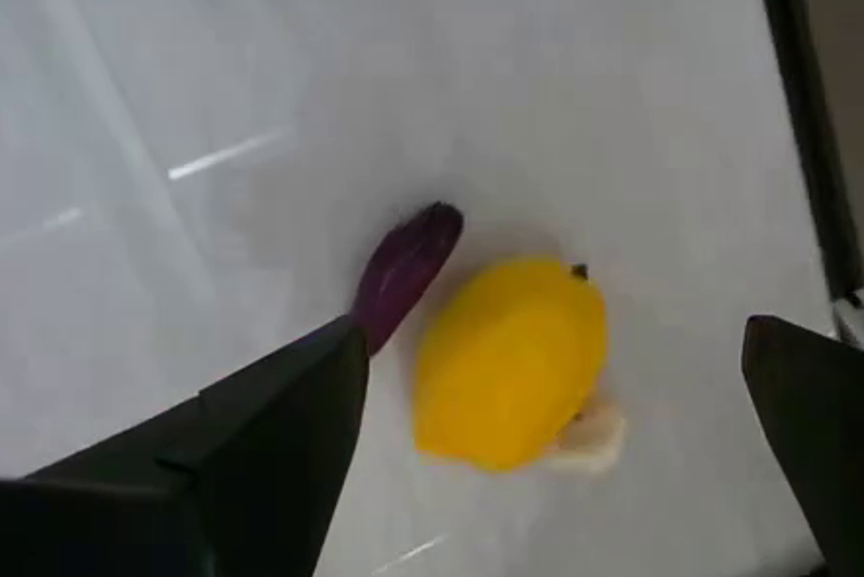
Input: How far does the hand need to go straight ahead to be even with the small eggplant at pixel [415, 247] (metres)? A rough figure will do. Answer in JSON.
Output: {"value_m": 0.08}
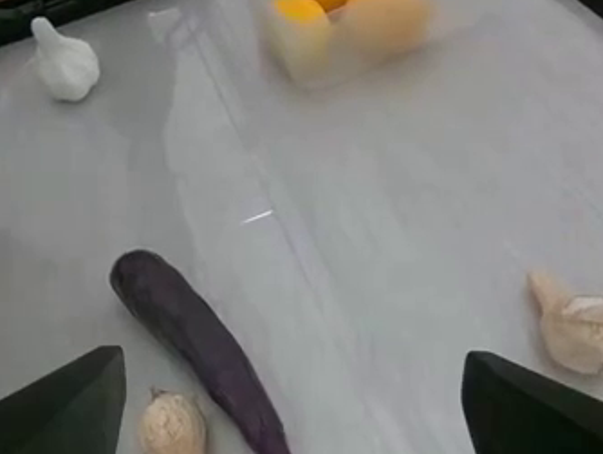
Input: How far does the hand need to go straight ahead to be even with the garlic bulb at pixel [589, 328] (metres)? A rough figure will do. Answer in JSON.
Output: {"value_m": 0.16}
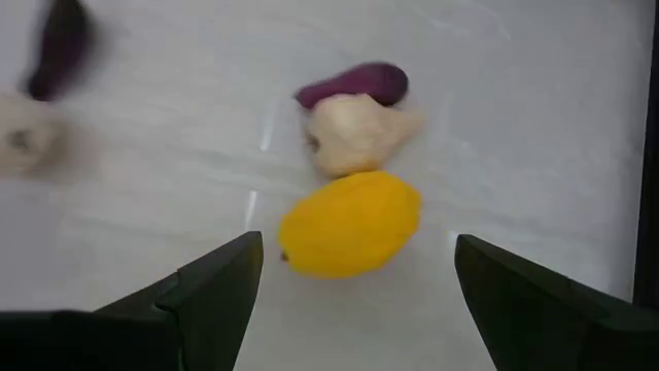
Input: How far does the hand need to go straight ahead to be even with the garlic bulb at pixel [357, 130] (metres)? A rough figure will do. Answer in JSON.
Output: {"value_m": 0.07}
